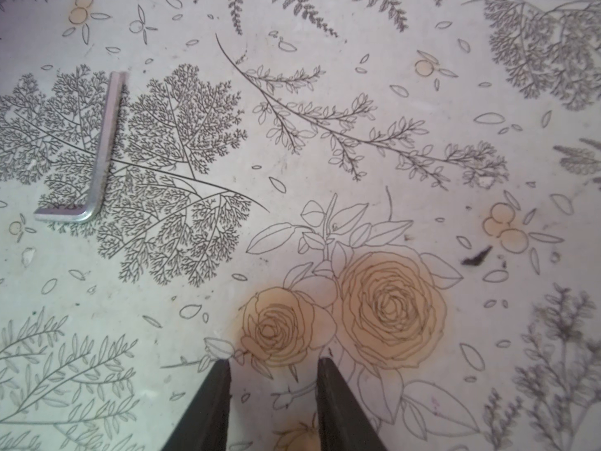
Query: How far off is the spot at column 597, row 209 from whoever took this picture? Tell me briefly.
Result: Close to 11 cm.
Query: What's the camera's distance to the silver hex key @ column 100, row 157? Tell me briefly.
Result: About 11 cm from the camera.
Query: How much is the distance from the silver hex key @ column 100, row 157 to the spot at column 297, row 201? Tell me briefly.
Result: 8 cm
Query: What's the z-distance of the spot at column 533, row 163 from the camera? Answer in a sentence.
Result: The camera is 12 cm from the spot at column 533, row 163.
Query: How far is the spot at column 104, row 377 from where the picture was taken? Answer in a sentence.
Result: The camera is 10 cm from the spot at column 104, row 377.
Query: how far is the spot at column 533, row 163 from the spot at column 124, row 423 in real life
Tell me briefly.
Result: Roughly 18 cm in a straight line.
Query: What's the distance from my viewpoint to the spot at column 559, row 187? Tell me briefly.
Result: 11 cm.
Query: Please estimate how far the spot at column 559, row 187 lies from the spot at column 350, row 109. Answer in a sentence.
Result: I'd say 8 cm.
